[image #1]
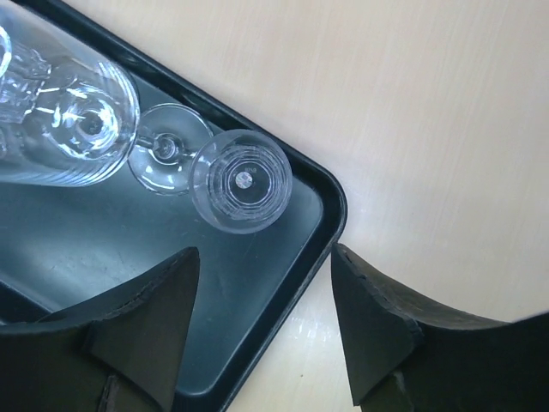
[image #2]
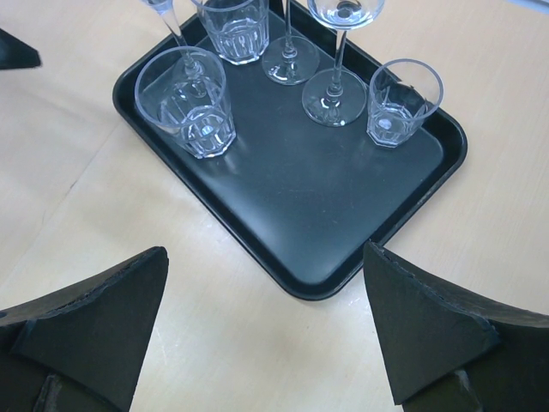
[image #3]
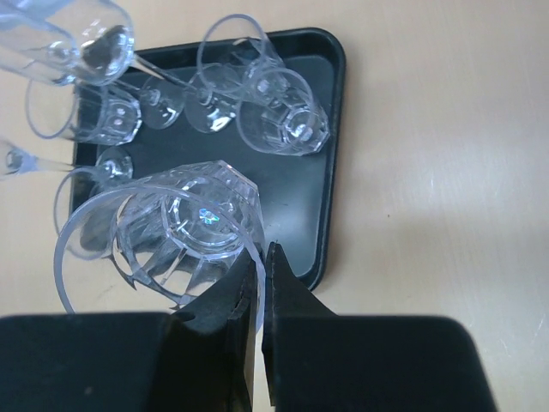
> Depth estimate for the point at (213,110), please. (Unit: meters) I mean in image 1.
0.258 metres.
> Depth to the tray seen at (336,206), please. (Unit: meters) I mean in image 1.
0.261 metres.
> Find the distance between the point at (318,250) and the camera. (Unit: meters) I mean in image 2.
0.339 metres.
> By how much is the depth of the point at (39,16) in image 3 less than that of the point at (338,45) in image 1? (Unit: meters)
0.051 metres.
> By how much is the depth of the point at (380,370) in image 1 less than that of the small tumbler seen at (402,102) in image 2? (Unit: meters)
0.270 metres.
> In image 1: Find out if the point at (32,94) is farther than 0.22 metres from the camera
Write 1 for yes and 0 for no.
0
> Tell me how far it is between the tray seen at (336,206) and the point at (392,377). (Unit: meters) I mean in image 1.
0.194 metres.
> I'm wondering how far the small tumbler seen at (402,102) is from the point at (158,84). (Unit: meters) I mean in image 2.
0.244 metres.
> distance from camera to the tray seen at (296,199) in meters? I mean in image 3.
0.319 metres.
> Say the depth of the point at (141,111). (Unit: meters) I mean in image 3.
0.404 metres.
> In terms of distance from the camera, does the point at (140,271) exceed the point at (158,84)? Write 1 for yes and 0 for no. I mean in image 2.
0
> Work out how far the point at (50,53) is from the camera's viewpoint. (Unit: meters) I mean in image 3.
0.233 metres.
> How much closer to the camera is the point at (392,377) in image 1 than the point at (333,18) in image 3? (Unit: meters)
0.233 metres.
